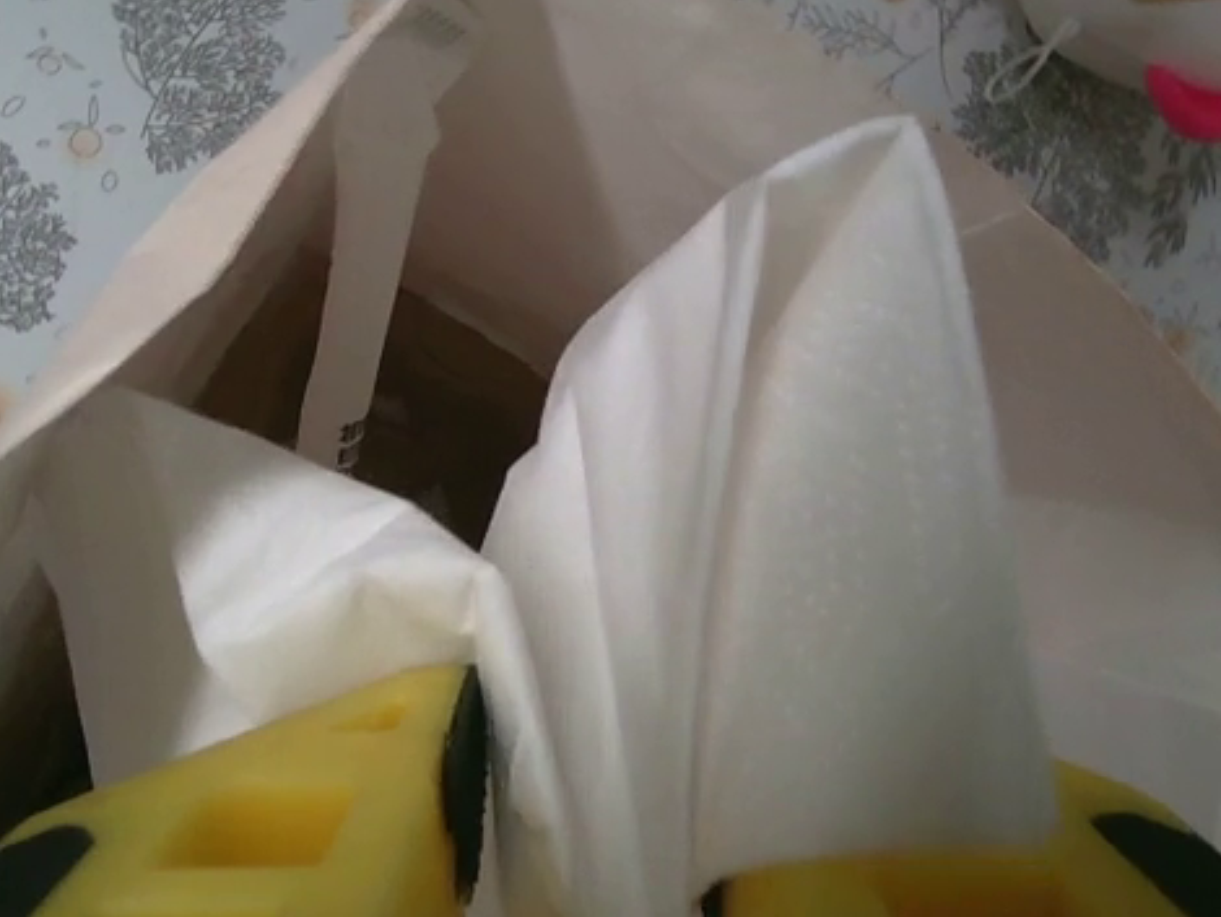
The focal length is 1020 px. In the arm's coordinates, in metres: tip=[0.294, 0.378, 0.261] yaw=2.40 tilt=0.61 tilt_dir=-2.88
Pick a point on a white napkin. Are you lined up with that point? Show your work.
White napkin: at (801, 533)
Where the gripper would land if lowered vertically: (586, 710)
Error right in the picture ≈ 0.006 m
Error up in the picture ≈ 0.019 m
Picture right, in the arm's axes = (cos(yaw), sin(yaw)) = (cos(2.40), sin(2.40)) = (-0.737, 0.675)
Picture up, in the arm's axes = (-sin(yaw), cos(yaw)) = (-0.675, -0.737)
Move = error right * picture right + error up * picture up = 0.006 * (-0.737, 0.675) + 0.019 * (-0.675, -0.737) = (-0.017, -0.010) m
New position = tip + move = (0.294, 0.378) + (-0.017, -0.010) = (0.277, 0.368) m
Length of the move = sqrt((-0.017)^2 + (-0.010)^2) = 0.01972 m
Lined up (within 0.02 m)? 0.01972 < 0.02, so yes
